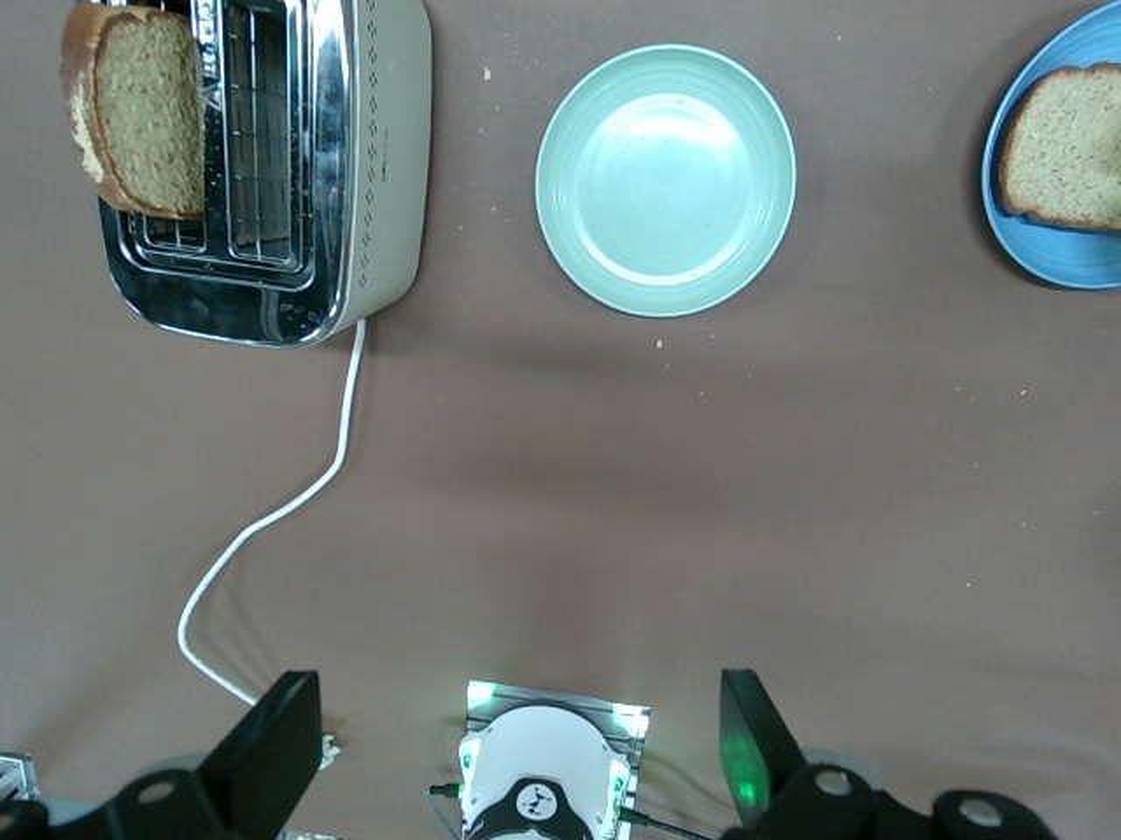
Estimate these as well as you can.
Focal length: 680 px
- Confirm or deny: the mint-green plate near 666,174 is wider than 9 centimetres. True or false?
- True.
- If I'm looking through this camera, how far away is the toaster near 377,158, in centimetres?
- 41.8 centimetres.
